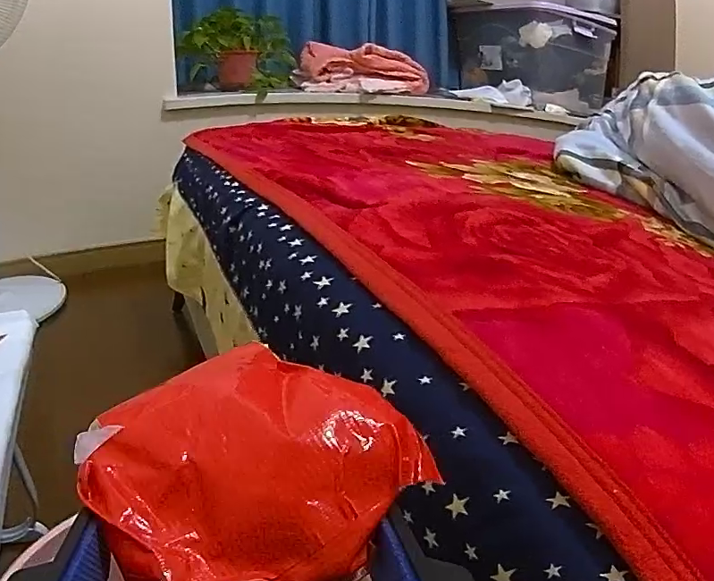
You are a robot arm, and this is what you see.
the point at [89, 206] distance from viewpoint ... 146.7 cm
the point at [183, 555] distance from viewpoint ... 9.2 cm
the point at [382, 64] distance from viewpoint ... 171.3 cm
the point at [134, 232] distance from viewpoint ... 155.9 cm
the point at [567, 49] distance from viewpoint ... 199.0 cm
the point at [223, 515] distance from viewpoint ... 9.6 cm
